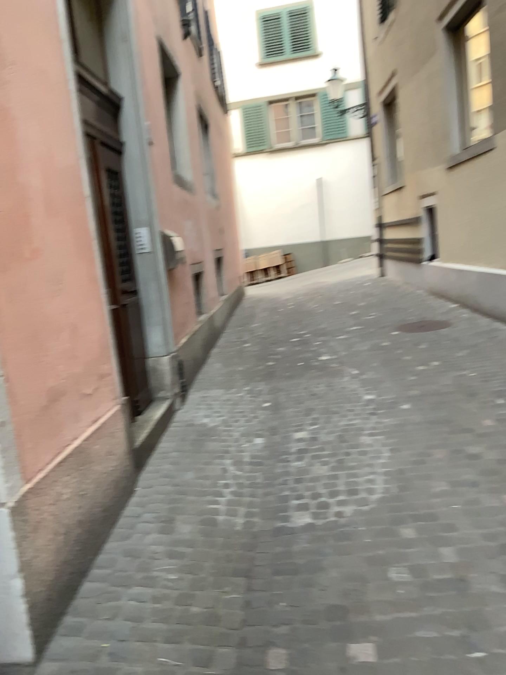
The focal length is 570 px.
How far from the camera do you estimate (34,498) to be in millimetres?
2061

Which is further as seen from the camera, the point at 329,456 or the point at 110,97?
the point at 110,97

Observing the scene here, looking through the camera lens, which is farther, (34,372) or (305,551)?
(305,551)

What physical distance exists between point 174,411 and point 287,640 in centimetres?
259

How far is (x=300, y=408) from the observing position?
178 inches

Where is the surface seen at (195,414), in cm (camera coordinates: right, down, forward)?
(-47, 62, 448)

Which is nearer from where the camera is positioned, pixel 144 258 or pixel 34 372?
pixel 34 372

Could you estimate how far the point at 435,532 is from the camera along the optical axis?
2602 millimetres

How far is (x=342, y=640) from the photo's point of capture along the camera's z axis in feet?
6.68

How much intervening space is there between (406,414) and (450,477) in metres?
1.04

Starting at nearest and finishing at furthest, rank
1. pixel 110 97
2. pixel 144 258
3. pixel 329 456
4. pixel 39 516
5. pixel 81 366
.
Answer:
pixel 39 516, pixel 81 366, pixel 329 456, pixel 110 97, pixel 144 258

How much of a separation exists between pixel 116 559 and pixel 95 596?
24 cm

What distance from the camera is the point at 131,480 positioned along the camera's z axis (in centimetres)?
327

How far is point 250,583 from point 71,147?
2.17 metres

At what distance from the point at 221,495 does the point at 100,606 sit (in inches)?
39.6

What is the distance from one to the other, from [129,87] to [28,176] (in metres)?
2.18

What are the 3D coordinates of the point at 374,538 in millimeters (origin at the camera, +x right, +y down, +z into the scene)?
(558, 938, 2621)

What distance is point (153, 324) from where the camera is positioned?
174 inches

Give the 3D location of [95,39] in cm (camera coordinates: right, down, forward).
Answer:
(-117, -217, 414)

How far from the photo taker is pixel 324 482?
3227 millimetres

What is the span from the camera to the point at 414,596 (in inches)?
87.0

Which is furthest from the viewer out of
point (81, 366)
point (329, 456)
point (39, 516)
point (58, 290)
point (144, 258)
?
point (144, 258)

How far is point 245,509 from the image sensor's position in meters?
3.01
